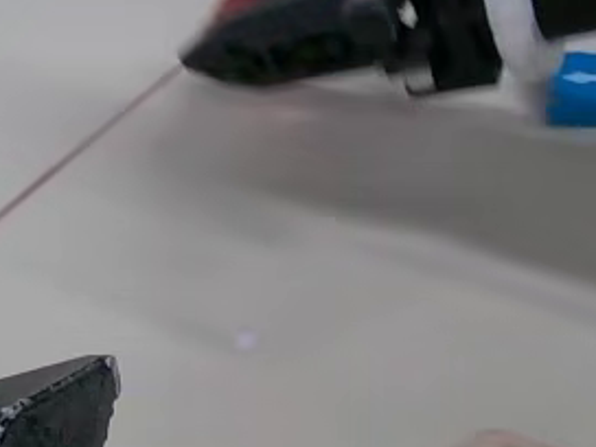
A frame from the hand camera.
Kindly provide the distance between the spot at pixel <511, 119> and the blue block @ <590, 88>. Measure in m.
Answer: 0.026 m
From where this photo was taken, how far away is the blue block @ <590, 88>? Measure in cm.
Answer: 27.2 cm
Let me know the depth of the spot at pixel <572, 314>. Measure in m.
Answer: 0.218 m
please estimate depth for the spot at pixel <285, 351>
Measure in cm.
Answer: 21.9 cm
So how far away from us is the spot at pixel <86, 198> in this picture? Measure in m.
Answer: 0.269 m
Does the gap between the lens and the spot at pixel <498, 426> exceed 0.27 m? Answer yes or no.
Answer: No
